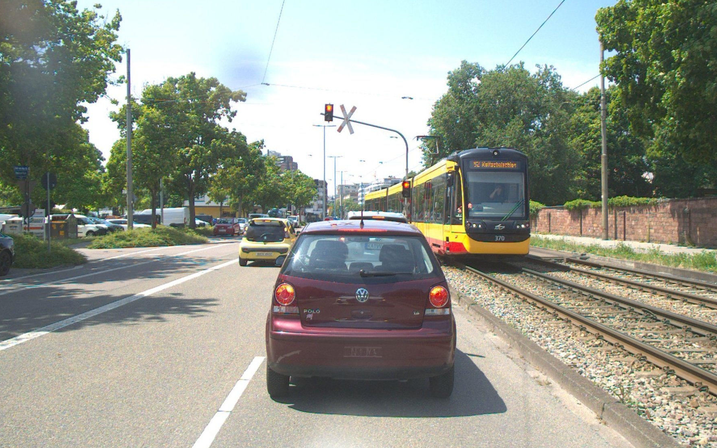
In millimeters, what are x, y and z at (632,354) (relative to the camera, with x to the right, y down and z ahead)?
(3164, 1443, 7535)

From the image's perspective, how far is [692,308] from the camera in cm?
1136

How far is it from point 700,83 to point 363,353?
791 inches

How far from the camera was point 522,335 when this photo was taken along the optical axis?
317 inches

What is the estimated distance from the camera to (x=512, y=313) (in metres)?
10.8

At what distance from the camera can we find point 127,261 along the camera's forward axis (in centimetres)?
2430

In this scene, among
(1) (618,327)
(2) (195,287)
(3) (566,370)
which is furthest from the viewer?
(2) (195,287)

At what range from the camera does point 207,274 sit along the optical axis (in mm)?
17064

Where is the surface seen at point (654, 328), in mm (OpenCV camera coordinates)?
(4300, 1451, 9459)

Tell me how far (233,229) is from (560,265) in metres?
36.4

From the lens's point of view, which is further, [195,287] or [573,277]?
[573,277]

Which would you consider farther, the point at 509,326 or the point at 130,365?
the point at 509,326

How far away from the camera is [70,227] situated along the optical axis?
1742 inches

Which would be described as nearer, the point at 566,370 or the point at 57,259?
the point at 566,370

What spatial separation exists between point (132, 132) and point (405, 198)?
1976 cm

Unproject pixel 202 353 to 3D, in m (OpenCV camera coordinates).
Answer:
(-1.76, 1.39, 7.38)

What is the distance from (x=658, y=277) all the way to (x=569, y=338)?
971cm

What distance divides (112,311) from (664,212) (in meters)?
27.5

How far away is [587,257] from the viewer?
24.0 metres

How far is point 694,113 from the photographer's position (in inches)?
983

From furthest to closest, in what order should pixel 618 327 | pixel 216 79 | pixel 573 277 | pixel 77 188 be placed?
pixel 77 188
pixel 216 79
pixel 573 277
pixel 618 327

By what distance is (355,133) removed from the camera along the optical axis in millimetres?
29932

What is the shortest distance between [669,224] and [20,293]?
2732cm
